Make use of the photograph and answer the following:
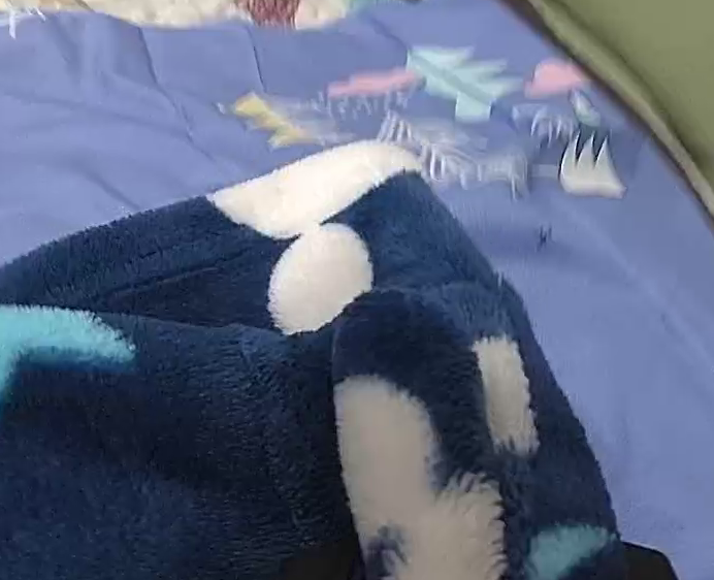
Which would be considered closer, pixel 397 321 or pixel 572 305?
pixel 397 321

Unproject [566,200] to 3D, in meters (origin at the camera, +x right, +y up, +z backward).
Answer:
(0.155, 0.069, -0.456)

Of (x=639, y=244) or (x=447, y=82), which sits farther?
(x=447, y=82)

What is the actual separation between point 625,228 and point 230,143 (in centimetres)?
31.3

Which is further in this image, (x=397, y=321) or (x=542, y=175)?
(x=542, y=175)

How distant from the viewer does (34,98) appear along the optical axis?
1.592 ft

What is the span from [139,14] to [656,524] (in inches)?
25.46

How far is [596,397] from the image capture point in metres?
0.304

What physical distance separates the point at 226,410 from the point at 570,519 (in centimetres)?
6.2

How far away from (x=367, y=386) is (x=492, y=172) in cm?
30.8

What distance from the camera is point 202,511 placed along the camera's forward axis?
0.111m

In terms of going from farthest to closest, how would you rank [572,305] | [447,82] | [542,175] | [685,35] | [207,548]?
[685,35], [447,82], [542,175], [572,305], [207,548]

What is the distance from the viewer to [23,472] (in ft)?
0.366

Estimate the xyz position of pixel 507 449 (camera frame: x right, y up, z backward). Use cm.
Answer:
(2.1, -2.3, -8.8)

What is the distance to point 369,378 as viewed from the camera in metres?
0.096

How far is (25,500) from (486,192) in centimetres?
30.9

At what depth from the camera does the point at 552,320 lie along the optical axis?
1.093 ft

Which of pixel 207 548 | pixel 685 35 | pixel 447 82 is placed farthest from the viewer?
pixel 685 35

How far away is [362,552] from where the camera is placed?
0.091m

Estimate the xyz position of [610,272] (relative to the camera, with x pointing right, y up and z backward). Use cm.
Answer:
(15.8, 1.2, -38.0)

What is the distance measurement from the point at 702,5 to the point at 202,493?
113.0 cm

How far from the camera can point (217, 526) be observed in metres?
0.109

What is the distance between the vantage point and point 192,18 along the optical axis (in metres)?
0.632
